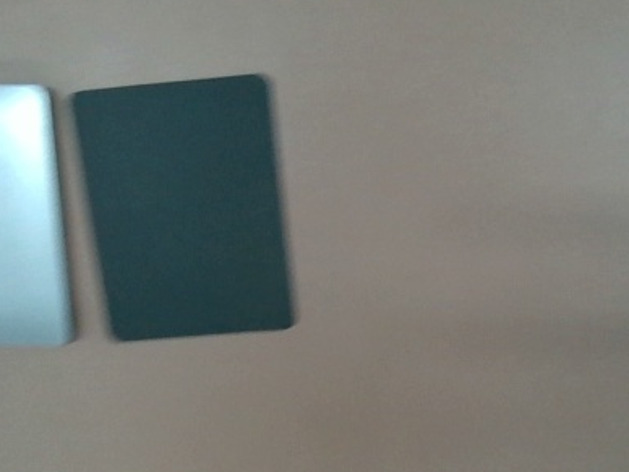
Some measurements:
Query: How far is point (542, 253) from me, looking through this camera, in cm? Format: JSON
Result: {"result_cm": 51.1}
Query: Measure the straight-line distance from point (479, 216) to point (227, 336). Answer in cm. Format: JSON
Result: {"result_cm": 23.4}
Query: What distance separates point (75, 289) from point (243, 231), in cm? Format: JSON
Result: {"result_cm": 15.4}
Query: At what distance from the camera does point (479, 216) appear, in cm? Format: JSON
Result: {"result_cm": 51.1}
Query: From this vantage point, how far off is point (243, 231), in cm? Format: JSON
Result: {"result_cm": 52.6}
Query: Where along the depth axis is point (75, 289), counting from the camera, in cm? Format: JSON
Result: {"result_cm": 54.3}
